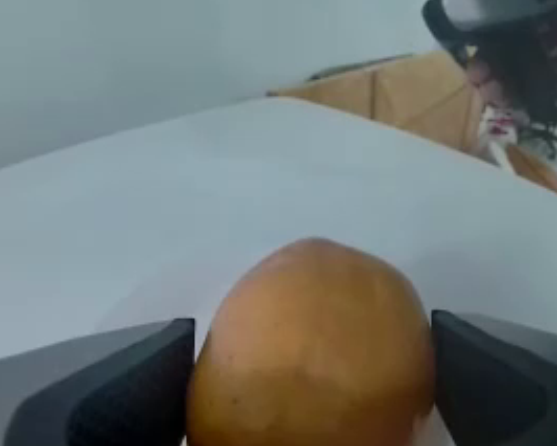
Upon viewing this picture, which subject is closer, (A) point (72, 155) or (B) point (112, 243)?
(B) point (112, 243)

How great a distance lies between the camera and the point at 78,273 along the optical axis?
0.741 ft

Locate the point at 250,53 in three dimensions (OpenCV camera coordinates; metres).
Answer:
(-0.066, -0.368, 0.624)

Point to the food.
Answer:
(310,371)

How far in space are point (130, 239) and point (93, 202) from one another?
3.22 inches

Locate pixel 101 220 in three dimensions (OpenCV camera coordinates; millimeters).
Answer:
(-160, 2, 270)

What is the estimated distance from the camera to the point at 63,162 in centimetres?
35.6

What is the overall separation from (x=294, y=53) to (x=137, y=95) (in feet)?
1.31

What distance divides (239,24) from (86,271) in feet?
1.87

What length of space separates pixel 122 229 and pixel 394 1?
111.0 cm

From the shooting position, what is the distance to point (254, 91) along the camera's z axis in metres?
0.68

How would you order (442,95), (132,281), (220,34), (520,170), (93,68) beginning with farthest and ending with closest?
(520,170) → (442,95) → (220,34) → (93,68) → (132,281)

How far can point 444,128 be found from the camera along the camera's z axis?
1.47 meters

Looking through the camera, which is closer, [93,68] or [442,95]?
[93,68]

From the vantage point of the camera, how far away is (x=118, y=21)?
1.400 feet

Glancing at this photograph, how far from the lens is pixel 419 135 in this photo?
1.23m

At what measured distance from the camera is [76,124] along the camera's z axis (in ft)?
1.54

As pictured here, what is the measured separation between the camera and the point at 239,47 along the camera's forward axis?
598 millimetres
